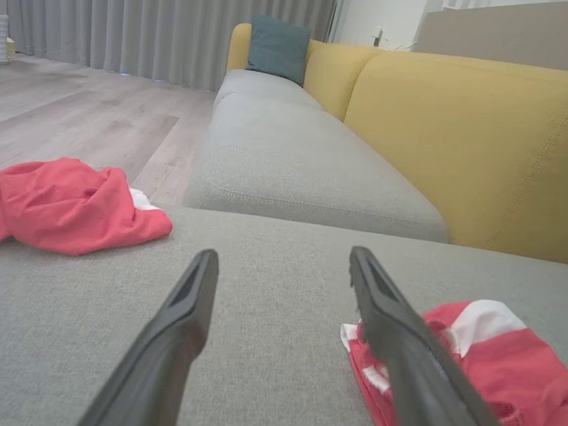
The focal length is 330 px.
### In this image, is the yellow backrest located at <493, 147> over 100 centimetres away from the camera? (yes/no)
no

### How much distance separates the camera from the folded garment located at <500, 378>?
23 centimetres

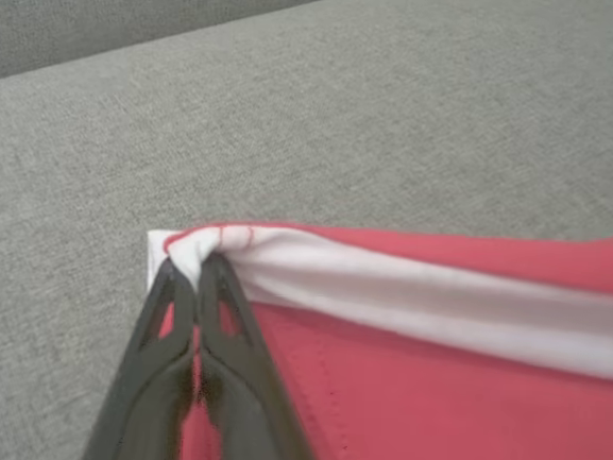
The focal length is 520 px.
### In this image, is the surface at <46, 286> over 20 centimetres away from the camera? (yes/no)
no

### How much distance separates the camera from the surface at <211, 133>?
16 centimetres

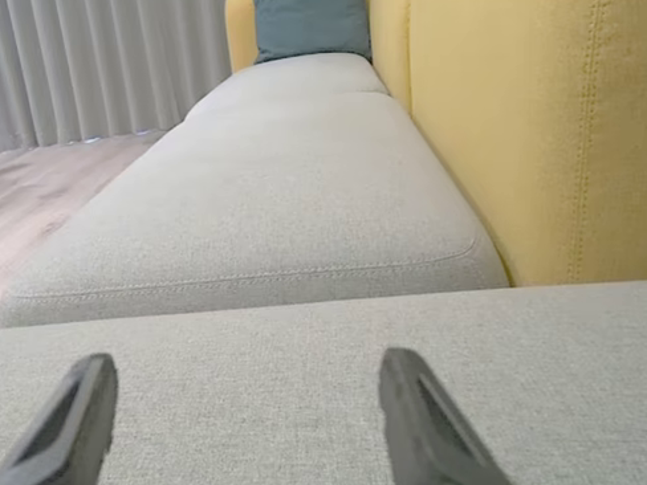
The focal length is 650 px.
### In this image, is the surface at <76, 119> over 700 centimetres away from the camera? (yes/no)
no

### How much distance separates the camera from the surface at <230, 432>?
32 centimetres

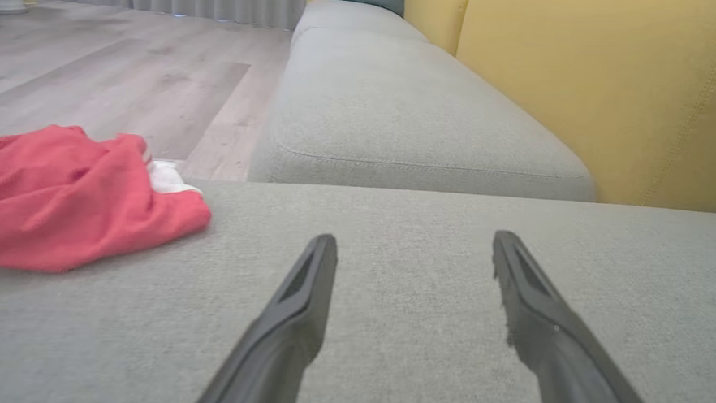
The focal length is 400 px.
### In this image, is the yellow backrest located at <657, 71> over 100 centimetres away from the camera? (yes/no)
no

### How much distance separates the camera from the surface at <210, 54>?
235 centimetres

